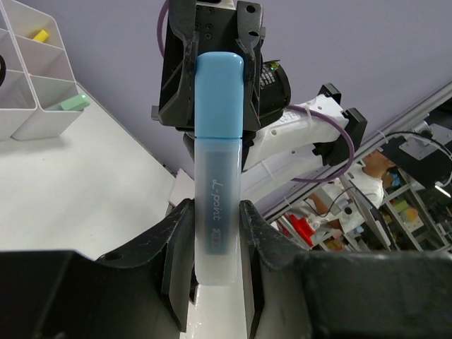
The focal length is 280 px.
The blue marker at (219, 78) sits 13.4 cm from the camera.
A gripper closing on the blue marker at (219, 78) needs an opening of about 2.3 cm.
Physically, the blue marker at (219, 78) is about 11.8 cm in length.
